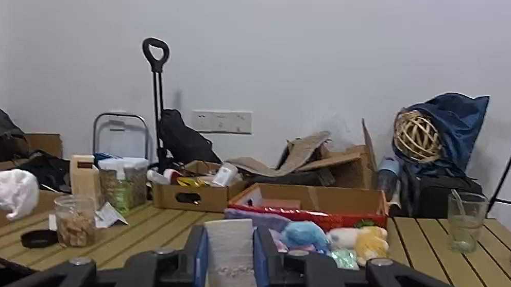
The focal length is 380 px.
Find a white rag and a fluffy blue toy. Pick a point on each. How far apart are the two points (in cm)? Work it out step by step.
White rag: pixel (16, 187), depth ≈ 20.1 cm
Fluffy blue toy: pixel (299, 234), depth ≈ 65.6 cm
Gap in the image plane ≈ 28.0 cm
Depth gap = 65.6 − 20.1 = 45.5 cm
Distance = √(gap in the image plane² + depth gap²) = √(28.0² + 45.5²) = 53.4 cm
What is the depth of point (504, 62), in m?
1.253
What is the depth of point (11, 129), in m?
1.713
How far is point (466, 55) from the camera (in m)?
1.301
